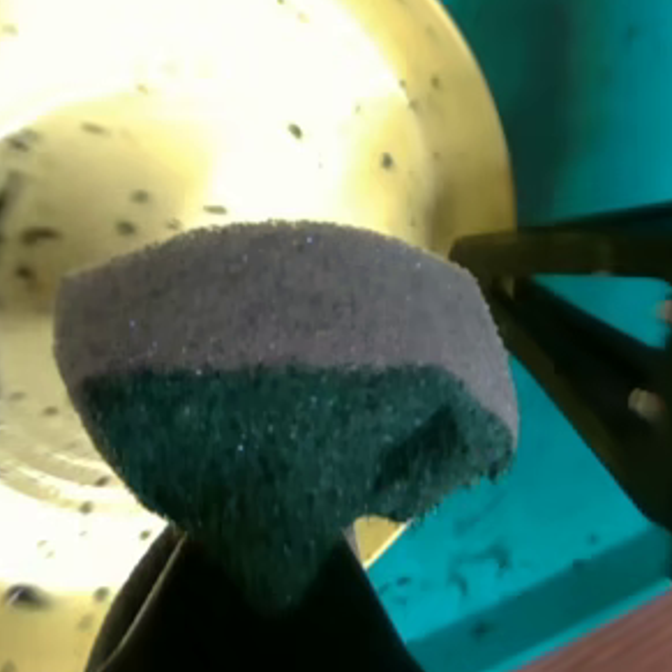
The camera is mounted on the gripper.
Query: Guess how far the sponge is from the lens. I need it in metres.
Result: 0.069
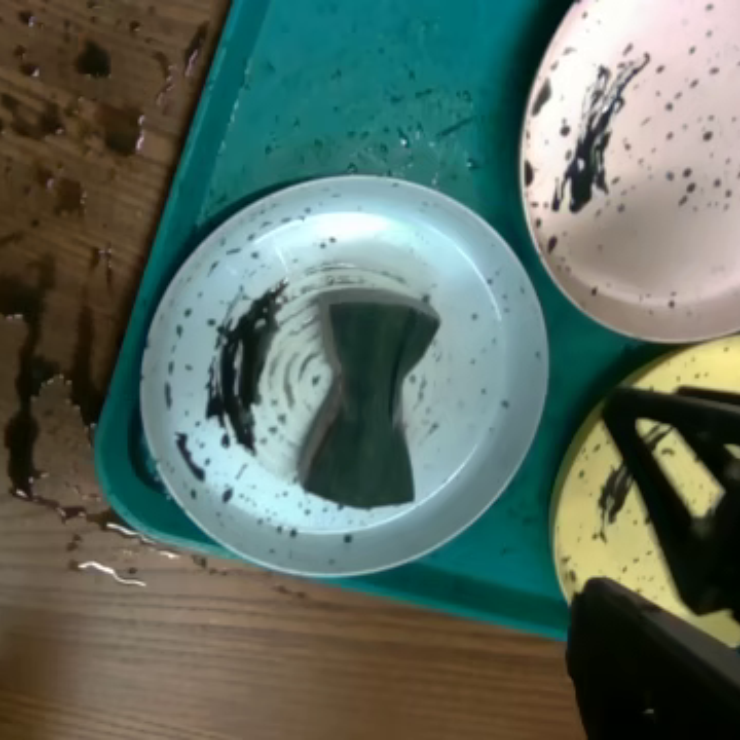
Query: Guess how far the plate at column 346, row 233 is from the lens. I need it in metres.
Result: 0.296
